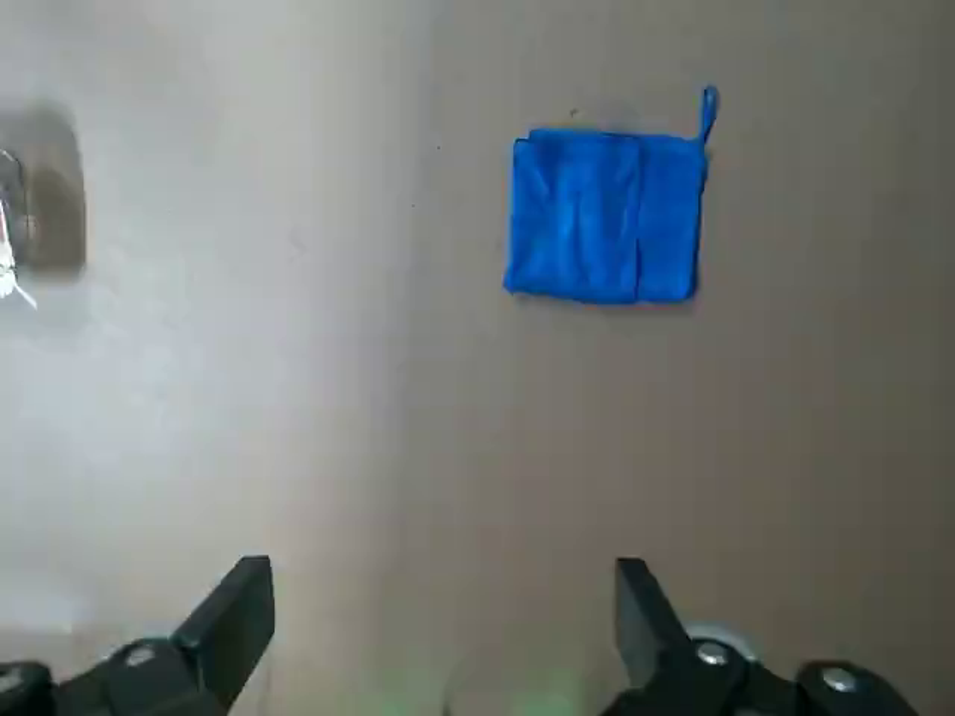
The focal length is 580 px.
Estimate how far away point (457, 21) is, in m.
0.492
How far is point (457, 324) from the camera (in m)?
0.552
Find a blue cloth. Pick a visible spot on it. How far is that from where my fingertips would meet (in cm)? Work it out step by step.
Where the fingertips would meet: pixel (447, 562), depth ≈ 15.6 cm
Blue cloth: pixel (605, 205), depth ≈ 51.2 cm
Forward = object depth − fingertip depth = 51.2 − 15.6 = 35.6 cm
Right of the fingertips ≈ 12.0 cm
Down from the fingertips ≈ -19.3 cm
Straight-line distance = √(forward² + right² + down²) = √(35.6² + 12.0² + (-19.3)²) = 42.2 cm
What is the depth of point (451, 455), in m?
0.581
